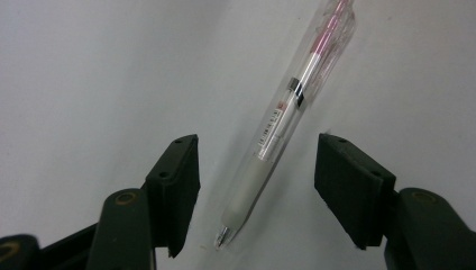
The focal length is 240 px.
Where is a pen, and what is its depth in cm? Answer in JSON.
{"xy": [332, 35], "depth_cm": 12.4}
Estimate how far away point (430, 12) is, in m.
0.117
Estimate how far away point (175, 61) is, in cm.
13.9
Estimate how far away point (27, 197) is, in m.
0.158
